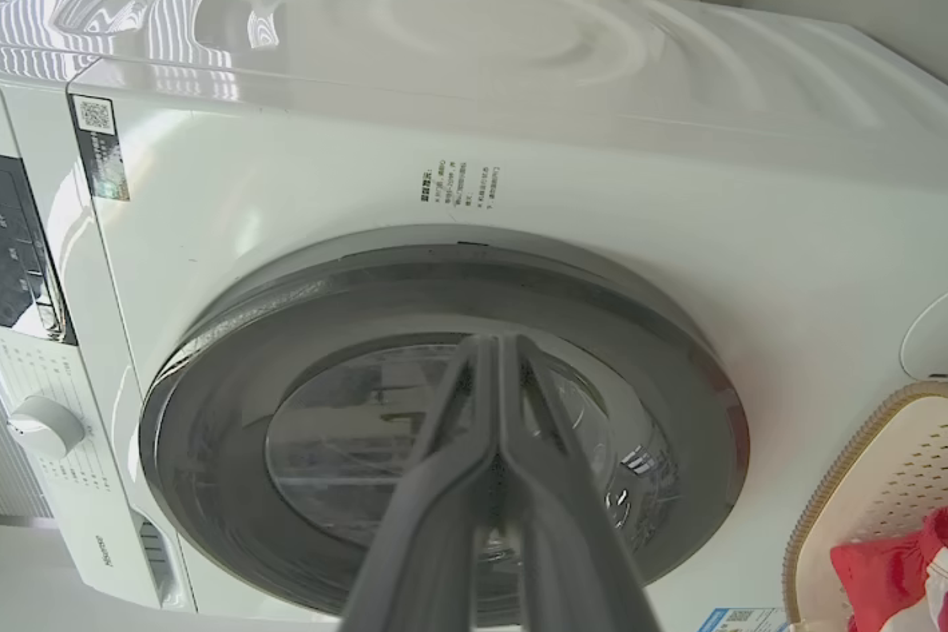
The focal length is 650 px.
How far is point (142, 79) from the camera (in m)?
0.377
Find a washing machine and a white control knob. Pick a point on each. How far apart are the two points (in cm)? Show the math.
Washing machine: pixel (290, 163), depth ≈ 38.1 cm
White control knob: pixel (46, 426), depth ≈ 51.3 cm
Gap in the image plane ≈ 29.9 cm
Depth gap = 51.3 - 38.1 = 13.2 cm
Total distance = sqrt(gap in the image plane^2 + depth gap^2) = sqrt(29.9^2 + 13.2^2) = 32.7 cm
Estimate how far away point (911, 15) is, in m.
0.642
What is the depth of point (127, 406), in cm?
50.7
